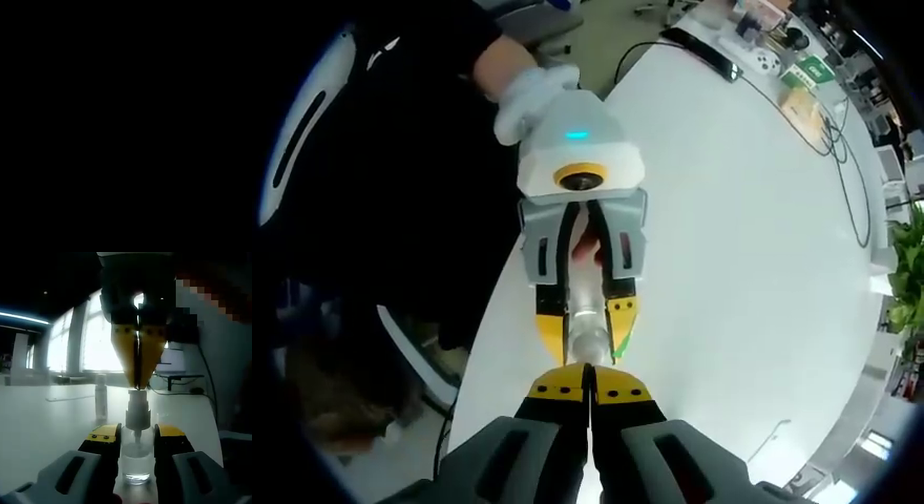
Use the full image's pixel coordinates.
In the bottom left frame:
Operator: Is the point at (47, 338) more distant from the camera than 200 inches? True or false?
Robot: False
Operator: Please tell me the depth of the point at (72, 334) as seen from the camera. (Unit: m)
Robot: About 2.446 metres from the camera.
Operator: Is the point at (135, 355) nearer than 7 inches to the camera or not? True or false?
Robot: True
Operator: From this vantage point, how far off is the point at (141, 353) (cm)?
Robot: Roughly 9.3 centimetres from the viewpoint.
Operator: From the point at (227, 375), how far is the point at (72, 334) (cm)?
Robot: Estimated: 290.7 centimetres.
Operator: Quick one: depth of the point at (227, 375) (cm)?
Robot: Roughly 77.0 centimetres from the viewpoint.
